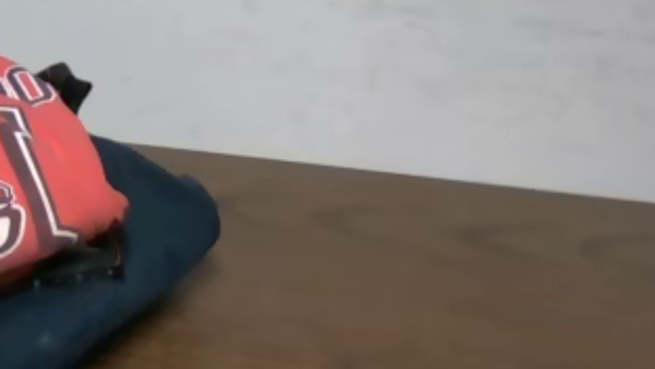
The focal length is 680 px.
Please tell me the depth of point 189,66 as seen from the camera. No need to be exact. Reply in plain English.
Measured from the camera, point 189,66 is 23 inches away.
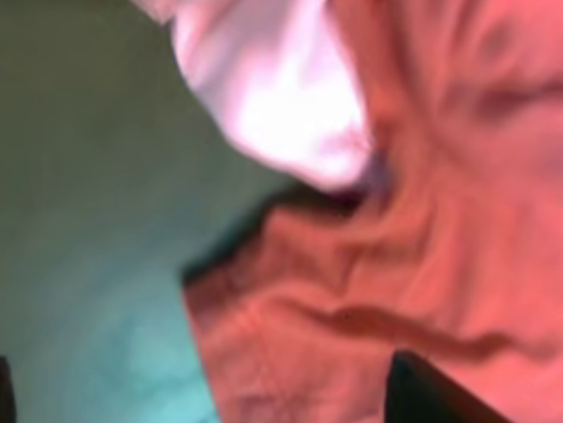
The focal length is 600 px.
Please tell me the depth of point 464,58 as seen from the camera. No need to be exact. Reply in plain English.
Measured from the camera, point 464,58 is 9 inches away.
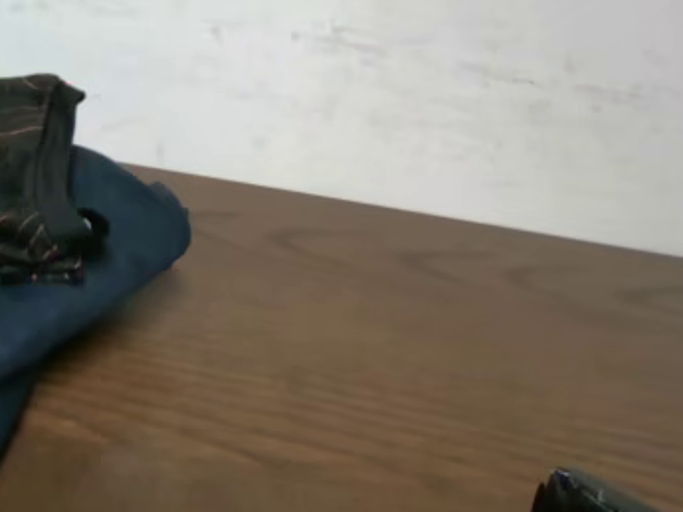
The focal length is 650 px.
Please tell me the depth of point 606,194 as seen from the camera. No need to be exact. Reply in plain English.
Measured from the camera, point 606,194 is 26 inches away.
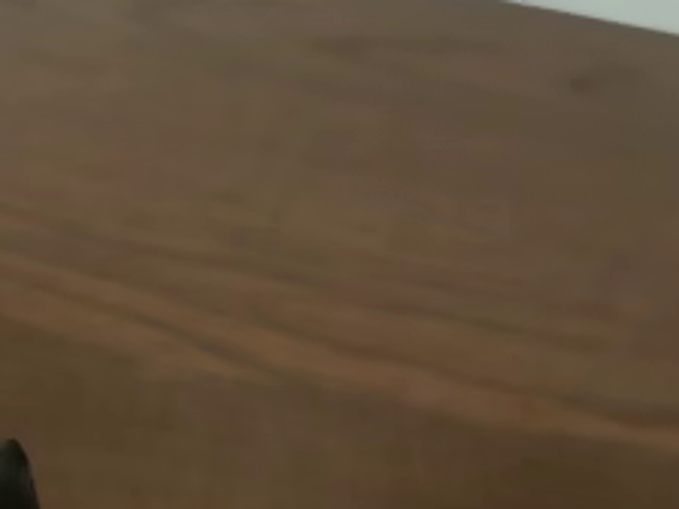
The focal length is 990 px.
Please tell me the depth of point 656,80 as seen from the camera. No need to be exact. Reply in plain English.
Measured from the camera, point 656,80 is 21 inches away.
